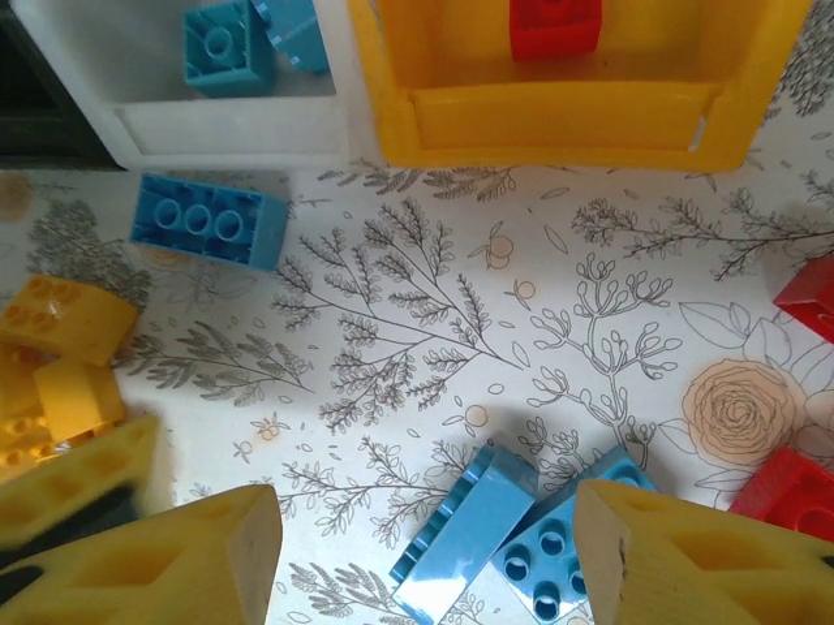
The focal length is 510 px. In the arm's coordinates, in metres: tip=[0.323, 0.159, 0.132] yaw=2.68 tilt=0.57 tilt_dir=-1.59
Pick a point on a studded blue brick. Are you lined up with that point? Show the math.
Studded blue brick: at (490, 498)
Where the gripper would land: (501, 419)
Offset right in the image ~ -0.001 m
Offset up in the image ~ -0.023 m
Image right, in the arm's axes = (cos(yaw), sin(yaw)) = (cos(2.68), sin(2.68)) = (-0.895, 0.445)
Image up, in the arm's axes = (-sin(yaw), cos(yaw)) = (-0.445, -0.895)
Move = offset right * image right + offset up * image up = -0.001 * (-0.895, 0.445) + (-0.023) * (-0.445, -0.895) = (0.011, 0.020) m
New position = tip + move = (0.323, 0.159) + (0.011, 0.020) = (0.334, 0.179) m
Length of the move = sqrt(0.011**2 + 0.020**2) = 0.023 m
Lined up (within 0.02 m)? 0.023 >= 0.02, so no
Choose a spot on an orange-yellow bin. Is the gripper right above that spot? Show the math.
Orange-yellow bin: at (673, 91)
Where the gripper would land: (501, 419)
Offset right in the image ~ 0.061 m
Offset up in the image ~ 0.106 m
Image right, in the arm's axes = (cos(yaw), sin(yaw)) = (cos(2.68), sin(2.68)) = (-0.895, 0.445)
Image up, in the arm's axes = (-sin(yaw), cos(yaw)) = (-0.445, -0.895)
Move = offset right * image right + offset up * image up = 0.061 * (-0.895, 0.445) + 0.106 * (-0.445, -0.895) = (-0.102, -0.068) m
New position = tip + move = (0.323, 0.159) + (-0.102, -0.068) = (0.221, 0.091) m
Length of the move = sqrt((-0.102)**2 + (-0.068)**2) = 0.123 m
Lined up (within 0.02 m)? 0.123 >= 0.02, so no
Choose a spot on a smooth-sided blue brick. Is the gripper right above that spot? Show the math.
Smooth-sided blue brick: at (293, 31)
Where the gripper would land: (501, 419)
Offset right in the image ~ -0.070 m
Offset up in the image ~ 0.153 m
Image right, in the arm's axes = (cos(yaw), sin(yaw)) = (cos(2.68), sin(2.68)) = (-0.895, 0.445)
Image up, in the arm's axes = (-sin(yaw), cos(yaw)) = (-0.445, -0.895)
Move = offset right * image right + offset up * image up = -0.070 * (-0.895, 0.445) + 0.153 * (-0.445, -0.895) = (-0.005, -0.168) m
New position = tip + move = (0.323, 0.159) + (-0.005, -0.168) = (0.318, -0.009) m
Length of the move = sqrt((-0.005)**2 + (-0.168)**2) = 0.168 m
Lined up (within 0.02 m)? 0.168 >= 0.02, so no
